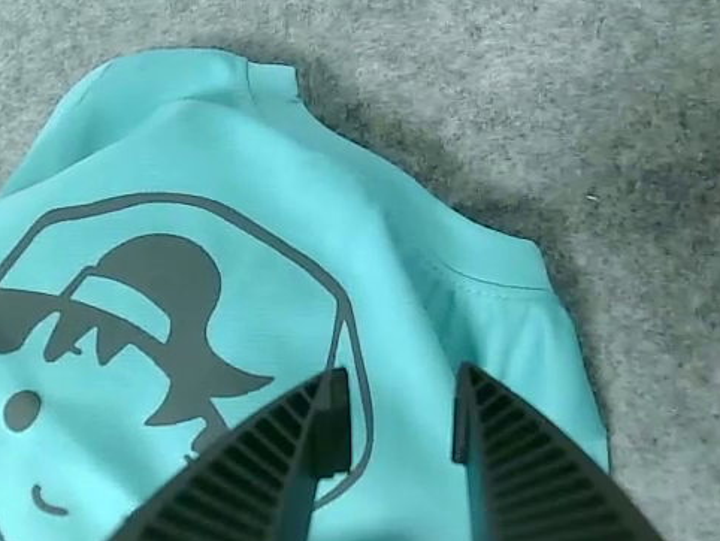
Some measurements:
the camera and the spot at pixel <366, 251> less than 36 cm apart? Write 1 for yes and 0 for no.
=> 1
Tell me if the spot at pixel <626, 206> is nearer to the camera than 10 cm. Write 1 for yes and 0 for no.
=> 0
What's the distance from my viewpoint to the spot at pixel <336, 209> (cm)? Digits only.
=> 20.4
Looking at this photo, is the spot at pixel <490, 492> farther from the camera than the teal shirt at <212, 287>? Write 1 for yes and 0 for no.
=> 0
depth of the spot at pixel <314, 183>
In cm, please. Digits only.
=> 20.8
The spot at pixel <404, 504> or the spot at pixel <617, 525>, farther from camera?
=> spot at pixel <404, 504>
If I drew a straight line from the teal shirt at <212, 287> to the spot at pixel <336, 209>, how long would it be (cm)? Digits only.
=> 4.3
